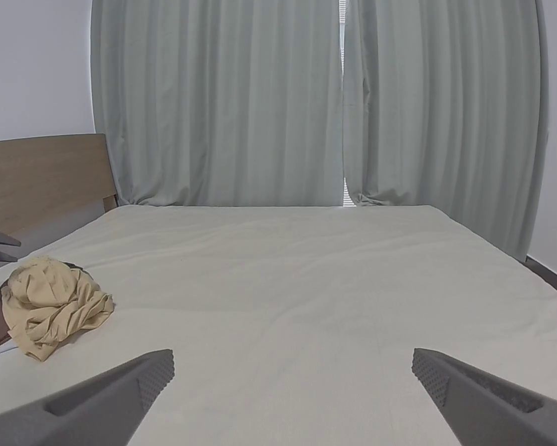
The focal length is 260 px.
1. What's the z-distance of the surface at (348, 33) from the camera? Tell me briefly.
The surface at (348, 33) sits about 1143 millimetres away.
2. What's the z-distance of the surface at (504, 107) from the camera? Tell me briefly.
The surface at (504, 107) sits about 1088 millimetres away.
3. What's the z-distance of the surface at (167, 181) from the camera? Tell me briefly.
The surface at (167, 181) sits about 1500 millimetres away.
